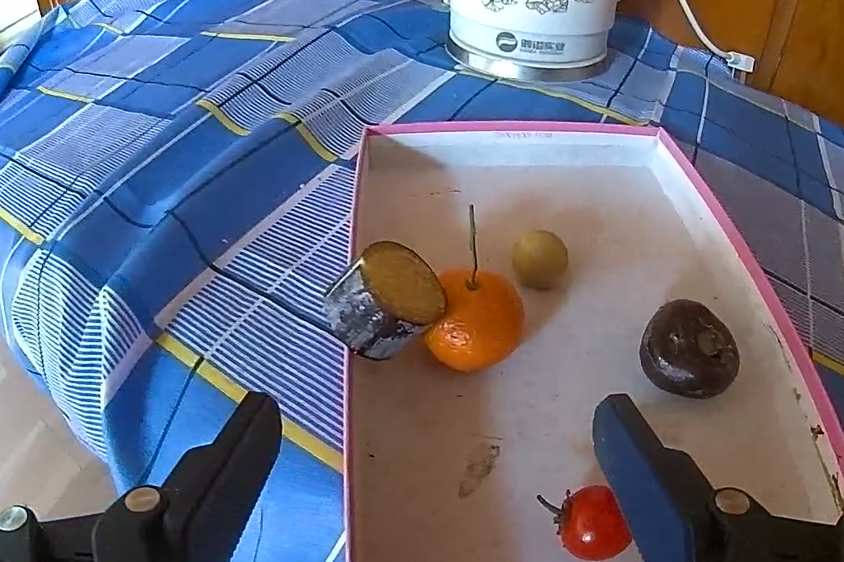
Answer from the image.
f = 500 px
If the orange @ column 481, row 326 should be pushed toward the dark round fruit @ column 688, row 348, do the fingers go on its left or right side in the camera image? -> left
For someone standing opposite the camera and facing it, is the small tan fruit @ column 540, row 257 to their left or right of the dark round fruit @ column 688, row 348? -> right
